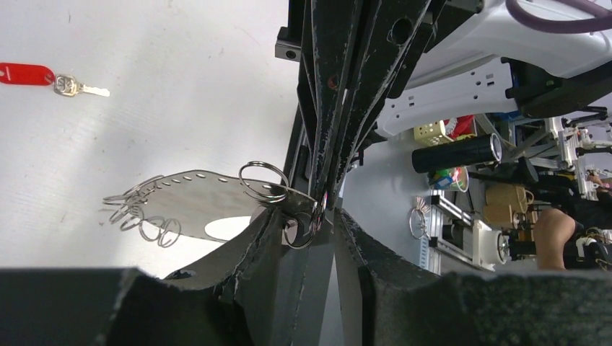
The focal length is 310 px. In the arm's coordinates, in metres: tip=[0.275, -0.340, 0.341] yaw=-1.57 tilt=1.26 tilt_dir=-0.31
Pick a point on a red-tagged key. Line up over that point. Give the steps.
Red-tagged key: pixel (18, 73)
Where the gripper would land: (304, 214)
Error right in the image ≈ -0.128 m
Error up in the image ≈ 0.165 m
Image right, in the arm's axes = (cos(yaw), sin(yaw)) = (cos(-1.57), sin(-1.57)) = (0.001, -1.000)
Image up, in the arm's axes = (-sin(yaw), cos(yaw)) = (1.000, 0.001)
Move = error right * image right + error up * image up = -0.128 * (0.001, -1.000) + 0.165 * (1.000, 0.001) = (0.165, 0.128) m
Target = tip + move = (0.275, -0.340) + (0.165, 0.128) = (0.440, -0.212) m
Length of the move = sqrt(0.165^2 + 0.128^2) = 0.209 m
Already lined up (within 0.02 m)? 0.209 >= 0.02, so no
